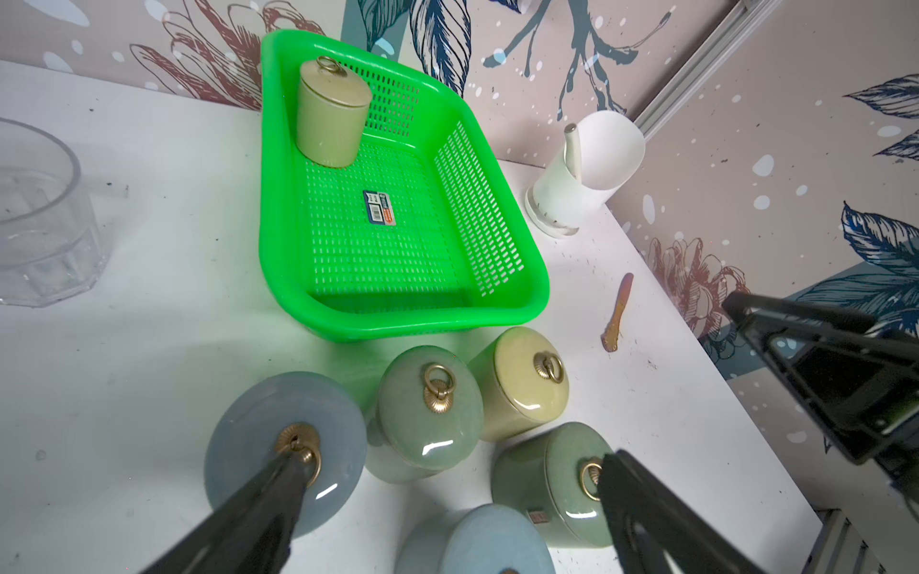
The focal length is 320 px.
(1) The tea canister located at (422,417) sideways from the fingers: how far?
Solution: left by 20 millimetres
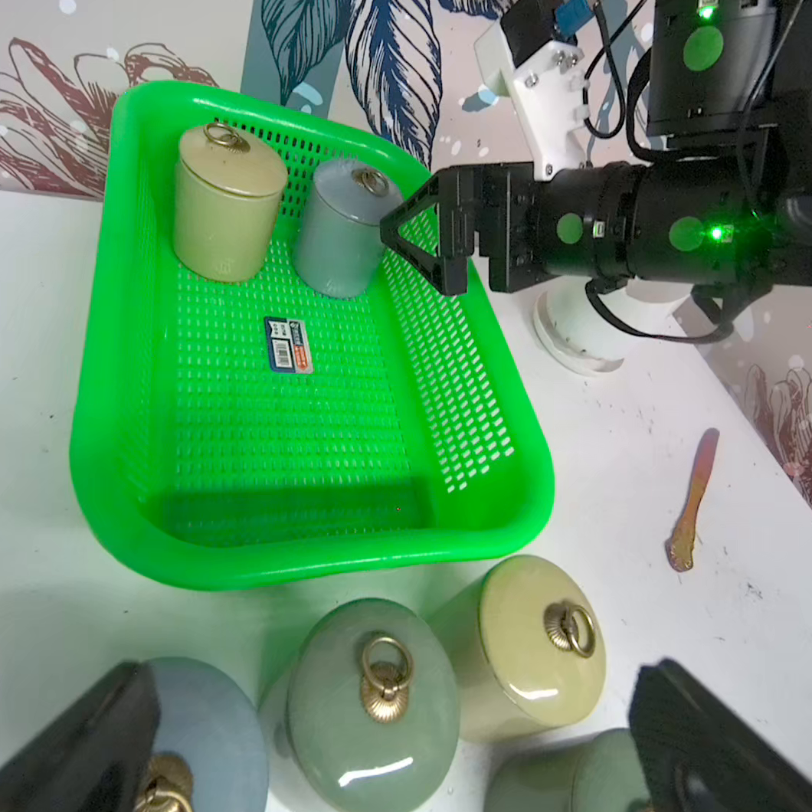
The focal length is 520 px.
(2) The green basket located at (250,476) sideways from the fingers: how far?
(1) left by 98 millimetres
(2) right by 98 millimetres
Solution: (1)
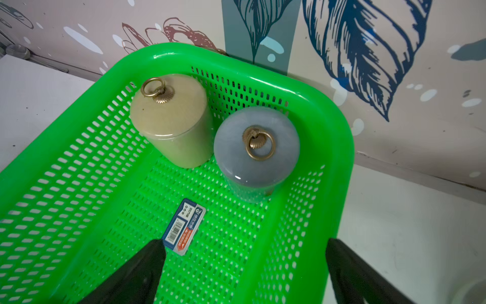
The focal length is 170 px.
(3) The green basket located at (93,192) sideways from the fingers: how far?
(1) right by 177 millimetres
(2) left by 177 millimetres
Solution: (2)
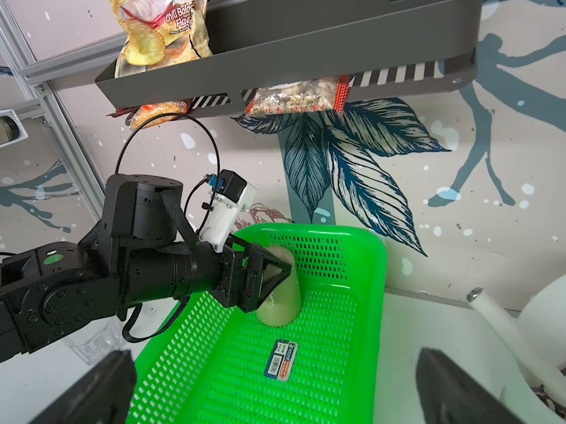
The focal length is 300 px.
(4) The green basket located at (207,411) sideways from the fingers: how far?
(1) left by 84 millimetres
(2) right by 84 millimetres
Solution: (1)
